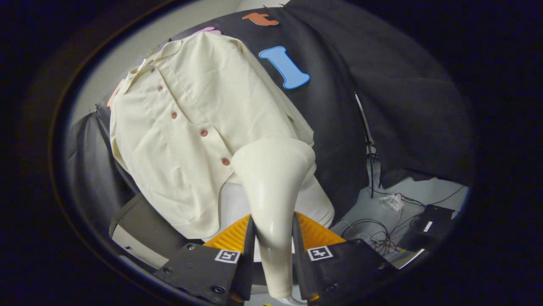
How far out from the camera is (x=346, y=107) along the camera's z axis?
0.603 meters

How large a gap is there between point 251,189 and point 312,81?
641 mm

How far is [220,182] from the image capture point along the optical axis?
0.246m

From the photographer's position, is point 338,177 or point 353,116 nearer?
point 353,116

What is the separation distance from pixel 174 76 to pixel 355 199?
1222 millimetres

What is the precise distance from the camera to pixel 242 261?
0.062 meters

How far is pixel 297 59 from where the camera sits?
510mm

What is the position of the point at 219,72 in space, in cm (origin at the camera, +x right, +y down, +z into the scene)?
(-10.8, -19.6, 20.7)

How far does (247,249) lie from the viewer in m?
0.076

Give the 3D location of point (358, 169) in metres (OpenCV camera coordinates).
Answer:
(0.546, 0.083, 0.786)

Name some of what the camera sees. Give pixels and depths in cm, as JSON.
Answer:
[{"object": "glossy cream-white plastic garment steamer", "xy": [273, 191], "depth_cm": 12.6}]

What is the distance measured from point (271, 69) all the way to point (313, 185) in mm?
655

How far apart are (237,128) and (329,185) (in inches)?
26.36

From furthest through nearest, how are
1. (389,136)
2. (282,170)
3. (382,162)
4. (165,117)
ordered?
1. (382,162)
2. (389,136)
3. (165,117)
4. (282,170)

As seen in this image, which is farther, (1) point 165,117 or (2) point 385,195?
(2) point 385,195

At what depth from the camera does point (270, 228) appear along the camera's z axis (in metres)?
0.112

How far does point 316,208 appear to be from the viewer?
0.263 m

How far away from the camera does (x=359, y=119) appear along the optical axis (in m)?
0.673
